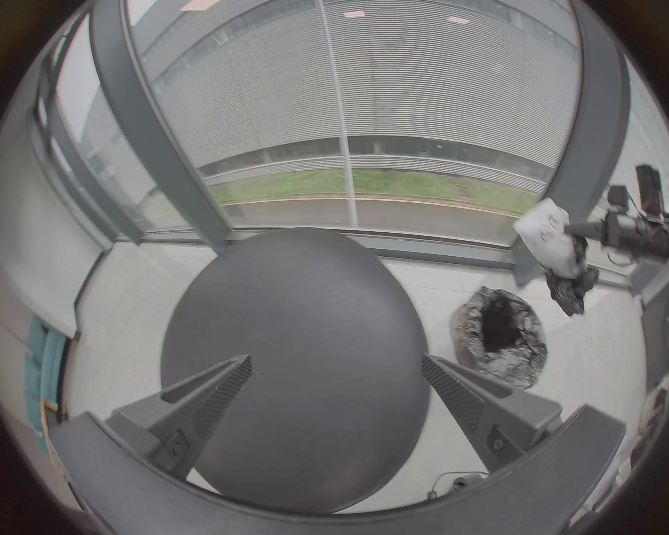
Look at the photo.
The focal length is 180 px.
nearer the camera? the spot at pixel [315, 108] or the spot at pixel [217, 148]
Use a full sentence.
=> Of the spot at pixel [315, 108] and the spot at pixel [217, 148], the camera is closer to the spot at pixel [315, 108].
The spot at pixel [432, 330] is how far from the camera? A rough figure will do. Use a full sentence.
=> The spot at pixel [432, 330] appears at a camera distance of 21 inches.
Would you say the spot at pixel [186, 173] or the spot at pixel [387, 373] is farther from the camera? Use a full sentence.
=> Checking the spot at pixel [186, 173] against the spot at pixel [387, 373], the farther from the camera turns out to be the spot at pixel [186, 173].
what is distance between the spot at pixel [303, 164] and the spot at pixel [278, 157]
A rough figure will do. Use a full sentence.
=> The straight-line distance between the spot at pixel [303, 164] and the spot at pixel [278, 157] is 4 inches.
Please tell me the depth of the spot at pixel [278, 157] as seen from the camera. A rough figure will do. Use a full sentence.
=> The spot at pixel [278, 157] appears at a camera distance of 22 inches.
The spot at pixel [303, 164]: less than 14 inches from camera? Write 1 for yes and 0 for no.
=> 0
